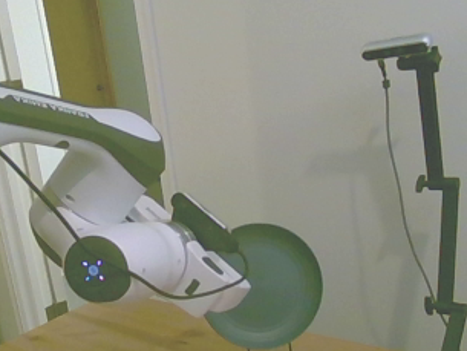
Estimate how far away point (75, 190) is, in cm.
63.6
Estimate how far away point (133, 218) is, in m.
0.78
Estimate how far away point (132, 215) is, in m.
0.78
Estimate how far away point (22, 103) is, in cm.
54.6
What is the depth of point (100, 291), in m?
0.60
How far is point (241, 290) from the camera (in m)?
0.75
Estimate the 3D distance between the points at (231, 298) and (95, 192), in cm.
22.8
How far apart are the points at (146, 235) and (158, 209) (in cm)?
19.0
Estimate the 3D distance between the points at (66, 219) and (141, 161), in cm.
10.0
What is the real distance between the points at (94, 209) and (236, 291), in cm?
21.6
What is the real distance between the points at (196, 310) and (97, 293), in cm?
16.2
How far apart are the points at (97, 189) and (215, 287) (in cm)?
18.8
